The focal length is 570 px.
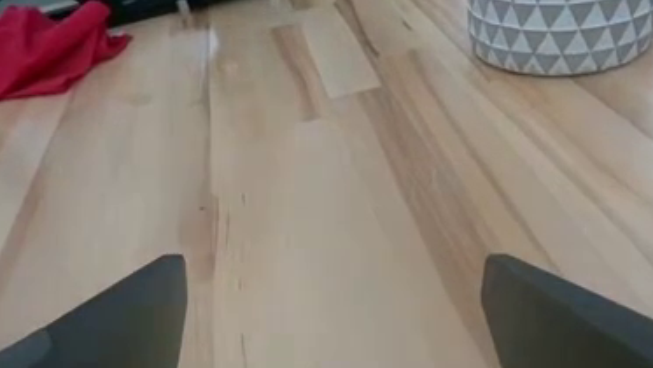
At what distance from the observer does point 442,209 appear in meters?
0.311

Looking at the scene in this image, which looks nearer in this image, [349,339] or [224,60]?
[349,339]

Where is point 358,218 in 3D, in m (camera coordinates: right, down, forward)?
(0.017, 0.019, 0.317)

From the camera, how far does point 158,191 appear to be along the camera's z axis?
1.214ft

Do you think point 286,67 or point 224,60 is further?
point 224,60

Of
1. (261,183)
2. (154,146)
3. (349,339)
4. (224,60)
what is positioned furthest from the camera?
(224,60)

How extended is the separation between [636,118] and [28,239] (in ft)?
1.256

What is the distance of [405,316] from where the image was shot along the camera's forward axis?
10.18 inches

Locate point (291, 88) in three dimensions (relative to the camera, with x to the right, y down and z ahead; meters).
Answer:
(-0.029, -0.077, 0.456)

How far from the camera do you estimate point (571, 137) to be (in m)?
0.343

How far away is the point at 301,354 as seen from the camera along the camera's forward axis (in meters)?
0.250

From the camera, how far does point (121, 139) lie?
438mm

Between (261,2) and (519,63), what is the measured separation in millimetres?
336

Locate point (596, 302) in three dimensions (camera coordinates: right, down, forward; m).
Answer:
(0.040, 0.017, 0.086)

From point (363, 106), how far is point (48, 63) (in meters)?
0.346

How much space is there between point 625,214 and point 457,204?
8.0 centimetres

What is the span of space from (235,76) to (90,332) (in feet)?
1.440

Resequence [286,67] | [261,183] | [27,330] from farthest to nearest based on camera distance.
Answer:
1. [286,67]
2. [261,183]
3. [27,330]

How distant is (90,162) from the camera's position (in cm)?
41.8

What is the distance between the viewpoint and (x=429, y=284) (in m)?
0.270

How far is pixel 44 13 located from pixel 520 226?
64.5 cm

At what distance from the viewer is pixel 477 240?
0.947 ft

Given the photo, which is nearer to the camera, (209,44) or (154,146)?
(154,146)
